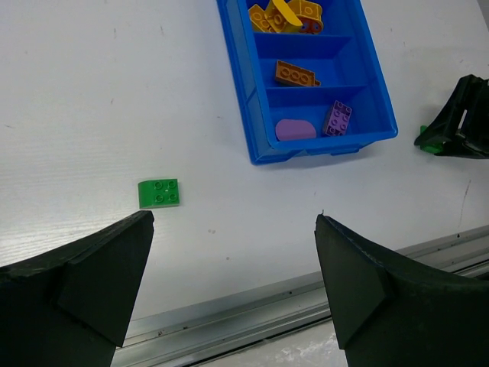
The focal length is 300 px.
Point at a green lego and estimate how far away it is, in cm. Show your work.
Pixel: (157, 193)
Edges: (139, 195), (178, 191)
Apparent size = sqrt((178 - 139)**2 + (195 - 191)**2) = 39 px
Real size ~ 4.6 cm
Depth = focal length * real size / apparent size = 300 * 4.6 / 39 = 35.4 cm
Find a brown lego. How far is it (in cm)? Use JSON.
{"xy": [289, 74], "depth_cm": 44.2}
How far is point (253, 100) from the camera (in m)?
0.389
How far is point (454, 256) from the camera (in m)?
0.508
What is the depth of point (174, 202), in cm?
36.6
